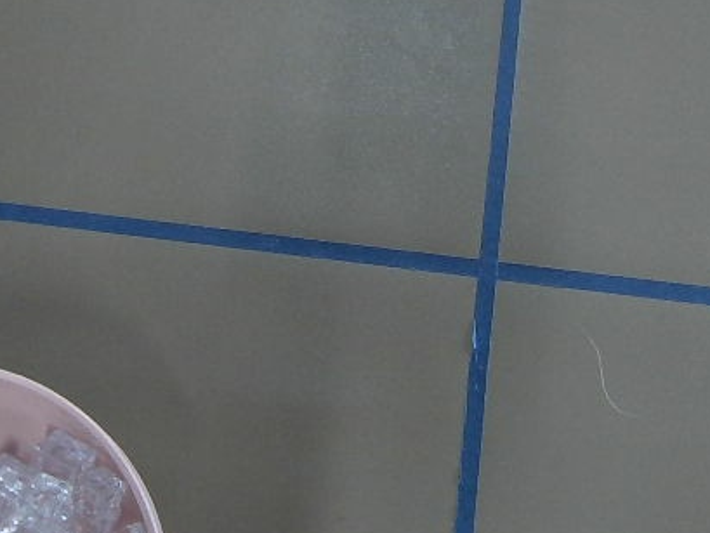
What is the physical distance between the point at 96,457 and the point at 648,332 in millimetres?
294

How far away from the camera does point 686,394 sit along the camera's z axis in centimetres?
43.2

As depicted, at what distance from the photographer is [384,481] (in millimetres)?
424

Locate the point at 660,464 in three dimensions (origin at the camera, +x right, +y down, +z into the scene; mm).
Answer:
(160, 103, 425)

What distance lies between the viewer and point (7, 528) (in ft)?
1.249

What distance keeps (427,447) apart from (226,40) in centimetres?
26.1

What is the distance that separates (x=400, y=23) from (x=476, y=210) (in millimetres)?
123

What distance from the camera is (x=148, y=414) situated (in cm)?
43.0

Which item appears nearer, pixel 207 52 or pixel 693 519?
pixel 693 519

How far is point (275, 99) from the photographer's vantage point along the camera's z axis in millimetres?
466

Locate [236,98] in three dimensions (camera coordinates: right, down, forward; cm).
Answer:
(-6.9, -9.9, 46.6)

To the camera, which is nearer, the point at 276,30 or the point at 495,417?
the point at 495,417

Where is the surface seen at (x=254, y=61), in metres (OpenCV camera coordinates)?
(-0.060, -0.121, 0.470)

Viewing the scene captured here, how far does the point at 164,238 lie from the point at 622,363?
26.0 centimetres

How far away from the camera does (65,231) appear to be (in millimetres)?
450

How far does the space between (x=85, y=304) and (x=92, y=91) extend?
0.127 metres

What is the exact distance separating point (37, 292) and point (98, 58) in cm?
14.3

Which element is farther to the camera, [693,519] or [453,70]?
[453,70]

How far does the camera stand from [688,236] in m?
0.450

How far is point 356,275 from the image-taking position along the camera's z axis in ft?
1.460

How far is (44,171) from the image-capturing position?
457 millimetres
